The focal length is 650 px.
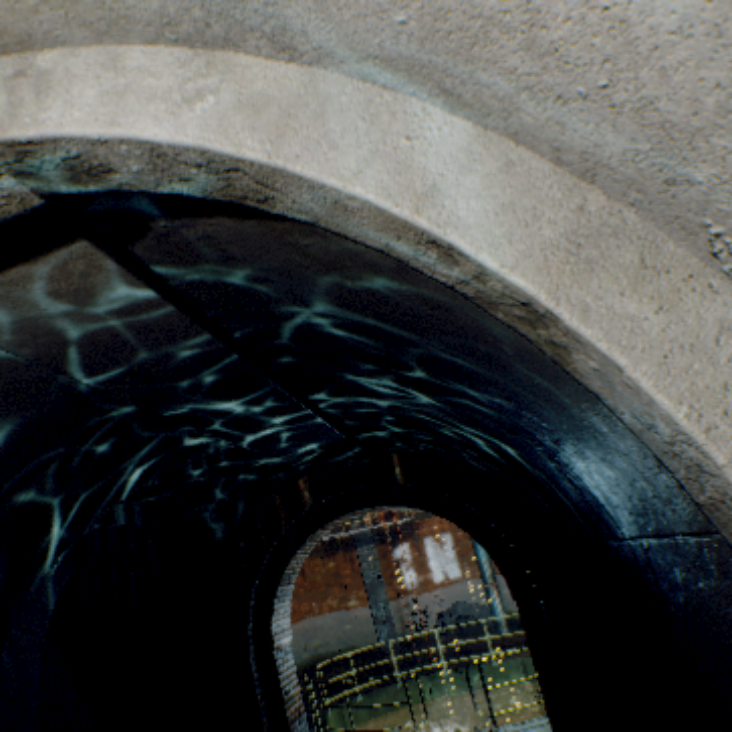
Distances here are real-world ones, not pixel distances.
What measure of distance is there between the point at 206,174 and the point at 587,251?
902mm

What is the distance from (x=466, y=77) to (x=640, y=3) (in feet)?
1.29

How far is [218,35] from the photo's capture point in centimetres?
150

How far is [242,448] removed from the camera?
6.15 metres

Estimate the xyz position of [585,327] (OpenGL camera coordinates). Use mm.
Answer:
(387, 54, -1234)

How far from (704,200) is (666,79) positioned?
0.70 feet

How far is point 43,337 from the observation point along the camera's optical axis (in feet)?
9.58

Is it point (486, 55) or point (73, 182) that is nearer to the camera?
point (486, 55)

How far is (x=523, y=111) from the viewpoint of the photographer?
1.26 meters

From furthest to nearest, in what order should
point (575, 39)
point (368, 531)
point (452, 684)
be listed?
1. point (368, 531)
2. point (452, 684)
3. point (575, 39)

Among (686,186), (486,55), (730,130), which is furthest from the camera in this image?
(486,55)

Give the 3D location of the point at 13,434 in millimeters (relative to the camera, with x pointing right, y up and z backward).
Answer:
(-2137, -426, -3690)

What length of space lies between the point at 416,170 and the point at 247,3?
46 cm

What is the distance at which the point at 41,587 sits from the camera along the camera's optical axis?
5.01 metres

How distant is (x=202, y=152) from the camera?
153 centimetres

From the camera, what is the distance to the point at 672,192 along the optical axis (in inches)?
45.2

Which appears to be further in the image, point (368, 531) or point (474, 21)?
point (368, 531)

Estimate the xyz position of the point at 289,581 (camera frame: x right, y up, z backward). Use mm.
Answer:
(-1096, -3082, -8660)

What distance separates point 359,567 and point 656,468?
20861mm

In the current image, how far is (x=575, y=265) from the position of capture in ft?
4.17

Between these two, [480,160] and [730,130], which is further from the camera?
[480,160]

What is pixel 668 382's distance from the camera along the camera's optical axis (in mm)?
1182

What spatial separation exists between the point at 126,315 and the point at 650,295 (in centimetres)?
235
